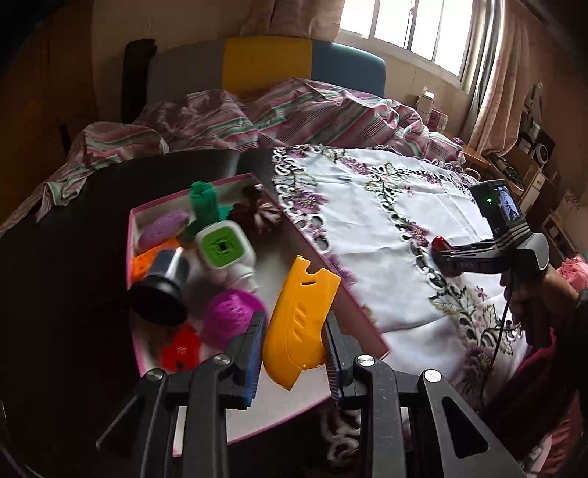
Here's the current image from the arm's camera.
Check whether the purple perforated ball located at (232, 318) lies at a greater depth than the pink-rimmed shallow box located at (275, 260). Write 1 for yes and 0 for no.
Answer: 0
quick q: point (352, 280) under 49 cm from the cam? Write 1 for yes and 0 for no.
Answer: 1
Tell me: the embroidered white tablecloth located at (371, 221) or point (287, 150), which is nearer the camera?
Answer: The embroidered white tablecloth located at (371, 221), by the look of it.
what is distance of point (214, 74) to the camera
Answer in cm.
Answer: Roughly 67.7 cm.
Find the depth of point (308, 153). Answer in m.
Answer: Maybe 0.458 m.
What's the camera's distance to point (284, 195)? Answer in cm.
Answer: Somewhere near 34.1 cm.
